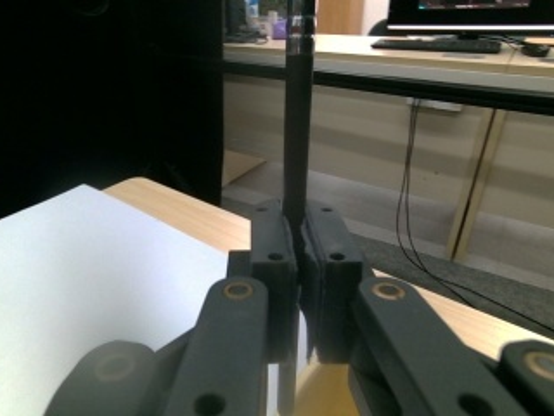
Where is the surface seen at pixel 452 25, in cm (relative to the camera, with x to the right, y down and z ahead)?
(68.0, -70.9, 148.0)

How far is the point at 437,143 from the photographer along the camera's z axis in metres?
1.318

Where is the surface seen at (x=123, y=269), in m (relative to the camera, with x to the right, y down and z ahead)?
(-0.176, 0.071, 0.424)

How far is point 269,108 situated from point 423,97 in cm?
80.9

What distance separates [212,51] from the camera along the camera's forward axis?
1260mm

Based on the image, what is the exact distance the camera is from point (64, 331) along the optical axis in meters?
0.345

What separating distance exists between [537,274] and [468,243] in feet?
0.827

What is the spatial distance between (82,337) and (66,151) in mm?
873

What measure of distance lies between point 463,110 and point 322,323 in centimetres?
133.7

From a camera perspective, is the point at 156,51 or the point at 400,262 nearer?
the point at 156,51

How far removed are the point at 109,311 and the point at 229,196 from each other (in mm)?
1585

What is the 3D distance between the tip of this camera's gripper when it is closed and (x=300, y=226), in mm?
11

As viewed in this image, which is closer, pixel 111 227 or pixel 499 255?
pixel 111 227

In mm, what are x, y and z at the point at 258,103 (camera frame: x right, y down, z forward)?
(-80, -456, 1633)

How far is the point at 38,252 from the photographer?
1.481 feet

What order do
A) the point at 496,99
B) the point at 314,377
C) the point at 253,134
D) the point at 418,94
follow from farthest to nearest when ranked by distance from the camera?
the point at 253,134 → the point at 418,94 → the point at 496,99 → the point at 314,377

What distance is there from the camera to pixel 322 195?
1749 millimetres

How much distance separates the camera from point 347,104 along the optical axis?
1.423 meters

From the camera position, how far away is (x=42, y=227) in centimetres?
49.7

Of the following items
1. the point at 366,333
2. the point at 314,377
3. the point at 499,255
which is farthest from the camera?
the point at 499,255

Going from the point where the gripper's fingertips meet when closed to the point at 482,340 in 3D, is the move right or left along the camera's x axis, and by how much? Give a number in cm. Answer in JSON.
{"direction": "right", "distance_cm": 19.1}

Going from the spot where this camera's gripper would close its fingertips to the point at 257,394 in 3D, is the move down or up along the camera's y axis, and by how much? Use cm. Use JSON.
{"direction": "down", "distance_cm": 1.7}

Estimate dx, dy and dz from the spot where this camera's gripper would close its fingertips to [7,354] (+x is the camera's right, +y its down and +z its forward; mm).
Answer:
(-243, 124, 209)

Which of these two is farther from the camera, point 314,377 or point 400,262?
point 400,262

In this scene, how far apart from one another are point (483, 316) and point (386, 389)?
39.4 cm

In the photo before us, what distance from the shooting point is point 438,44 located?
1.359 m

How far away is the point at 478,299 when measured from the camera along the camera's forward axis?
1.343 metres
